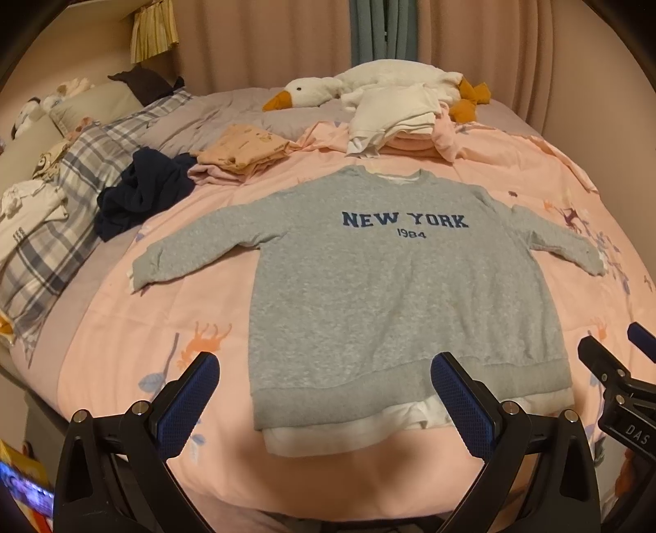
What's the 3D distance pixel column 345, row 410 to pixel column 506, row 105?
1747mm
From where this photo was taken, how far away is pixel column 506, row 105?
949mm
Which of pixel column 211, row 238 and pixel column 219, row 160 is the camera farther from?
pixel column 219, row 160
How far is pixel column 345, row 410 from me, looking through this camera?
208mm
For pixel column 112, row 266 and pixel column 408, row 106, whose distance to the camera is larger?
pixel column 408, row 106
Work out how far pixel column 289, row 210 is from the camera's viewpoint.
436mm
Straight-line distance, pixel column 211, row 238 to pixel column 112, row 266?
252mm
